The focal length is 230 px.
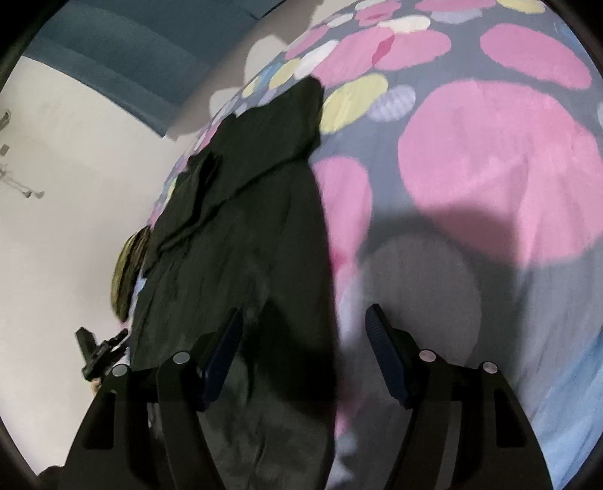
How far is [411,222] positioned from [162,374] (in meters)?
0.14

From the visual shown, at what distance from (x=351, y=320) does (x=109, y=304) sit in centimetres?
130.2

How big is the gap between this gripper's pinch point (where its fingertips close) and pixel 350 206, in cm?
7.8

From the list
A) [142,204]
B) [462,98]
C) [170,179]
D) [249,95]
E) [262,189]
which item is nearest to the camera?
[462,98]

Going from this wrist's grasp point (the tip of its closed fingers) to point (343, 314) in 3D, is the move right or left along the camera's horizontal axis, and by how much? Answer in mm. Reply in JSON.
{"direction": "right", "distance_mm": 20}

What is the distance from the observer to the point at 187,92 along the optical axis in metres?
0.60

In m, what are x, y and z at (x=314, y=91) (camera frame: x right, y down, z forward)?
(0.011, -0.197, 0.233)

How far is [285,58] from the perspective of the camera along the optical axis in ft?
1.40

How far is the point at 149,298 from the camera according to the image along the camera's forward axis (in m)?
0.31

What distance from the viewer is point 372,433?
0.09 metres

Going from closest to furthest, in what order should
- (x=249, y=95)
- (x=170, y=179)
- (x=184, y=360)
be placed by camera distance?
(x=184, y=360) → (x=249, y=95) → (x=170, y=179)

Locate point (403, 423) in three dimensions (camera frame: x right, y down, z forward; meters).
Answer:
(0.045, 0.079, 0.078)

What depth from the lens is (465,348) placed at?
0.08 meters

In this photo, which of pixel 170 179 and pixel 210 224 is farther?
pixel 170 179

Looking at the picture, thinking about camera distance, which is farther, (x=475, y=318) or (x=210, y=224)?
(x=210, y=224)

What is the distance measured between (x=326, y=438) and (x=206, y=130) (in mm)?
845

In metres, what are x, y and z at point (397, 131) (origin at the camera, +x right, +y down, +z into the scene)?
(0.070, -0.092, 0.148)

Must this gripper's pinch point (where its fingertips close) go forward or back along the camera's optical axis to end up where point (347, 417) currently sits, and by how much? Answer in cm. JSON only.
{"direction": "back", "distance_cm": 3.2}

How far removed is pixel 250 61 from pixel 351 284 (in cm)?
87.3

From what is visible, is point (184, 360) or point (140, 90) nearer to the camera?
point (184, 360)

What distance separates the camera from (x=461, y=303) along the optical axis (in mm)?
85

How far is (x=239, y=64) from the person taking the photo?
0.60 meters

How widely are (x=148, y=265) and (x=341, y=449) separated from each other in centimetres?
52.1

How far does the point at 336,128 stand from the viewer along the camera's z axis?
0.662 feet

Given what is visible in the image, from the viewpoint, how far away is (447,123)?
118mm

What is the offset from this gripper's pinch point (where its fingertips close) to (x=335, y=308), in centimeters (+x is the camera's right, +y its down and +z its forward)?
(1.7, -0.4, 0.3)

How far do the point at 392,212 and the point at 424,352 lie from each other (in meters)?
0.08
